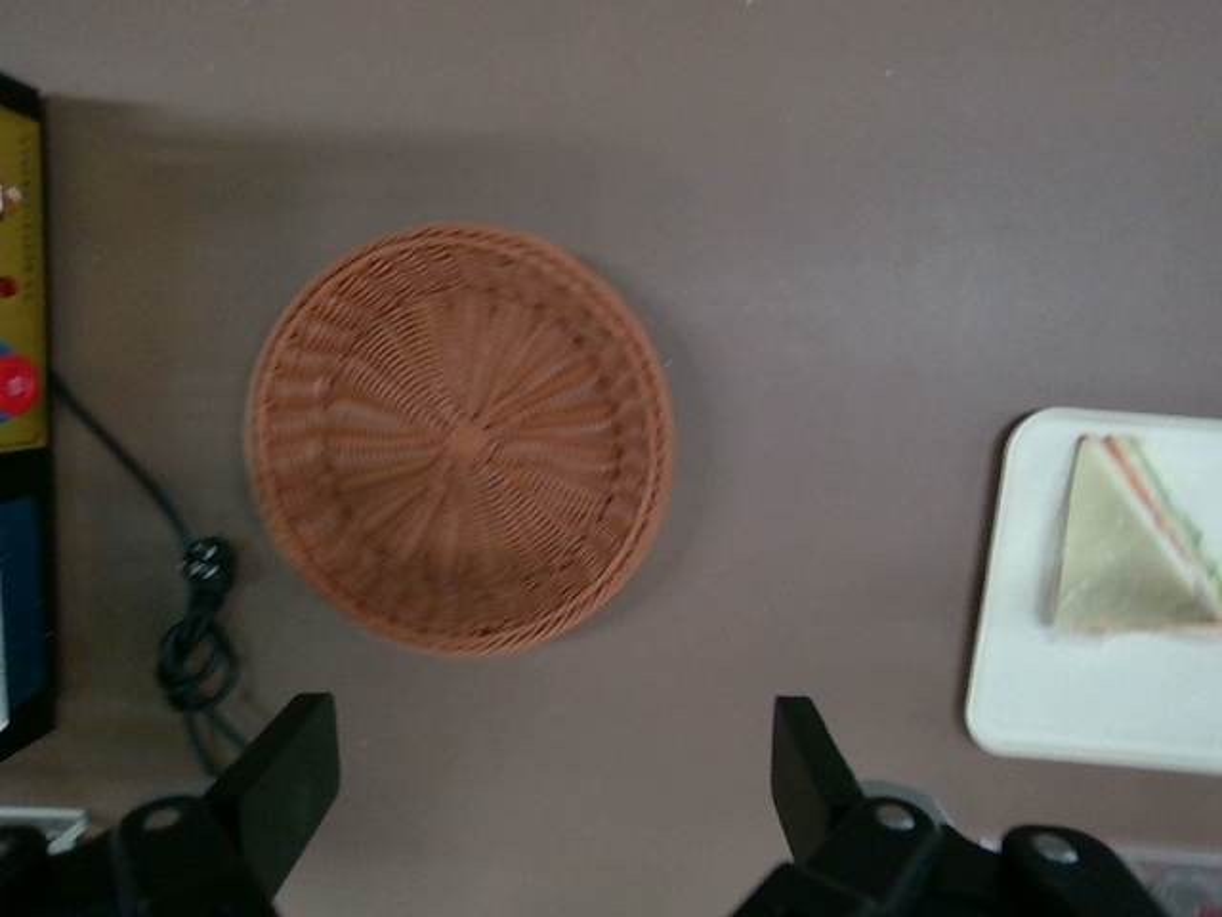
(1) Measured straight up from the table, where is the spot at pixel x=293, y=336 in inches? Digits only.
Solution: 1.8
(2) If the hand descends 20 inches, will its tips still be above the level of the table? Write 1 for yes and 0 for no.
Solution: 0.
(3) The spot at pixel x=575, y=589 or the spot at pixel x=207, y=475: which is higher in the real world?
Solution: spot at pixel x=575, y=589
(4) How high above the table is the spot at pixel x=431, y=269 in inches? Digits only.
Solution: 1.2
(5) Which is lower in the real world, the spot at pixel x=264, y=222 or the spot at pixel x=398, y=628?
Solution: spot at pixel x=264, y=222
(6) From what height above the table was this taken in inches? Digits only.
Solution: 21.6
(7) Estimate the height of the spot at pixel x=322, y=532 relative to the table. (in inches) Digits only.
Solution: 1.3
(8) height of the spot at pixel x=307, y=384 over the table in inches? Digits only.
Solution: 1.0
